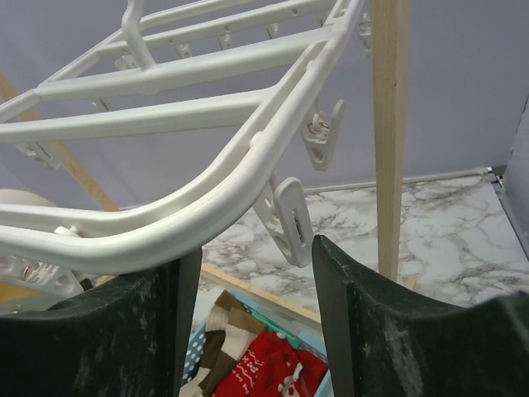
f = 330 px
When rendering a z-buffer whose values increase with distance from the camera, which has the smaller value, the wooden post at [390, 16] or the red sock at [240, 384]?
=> the wooden post
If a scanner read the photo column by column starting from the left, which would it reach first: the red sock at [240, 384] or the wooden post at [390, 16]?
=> the red sock
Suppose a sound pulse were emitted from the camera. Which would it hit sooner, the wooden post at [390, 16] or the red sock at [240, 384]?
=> the wooden post
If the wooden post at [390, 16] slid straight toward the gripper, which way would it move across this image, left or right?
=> left
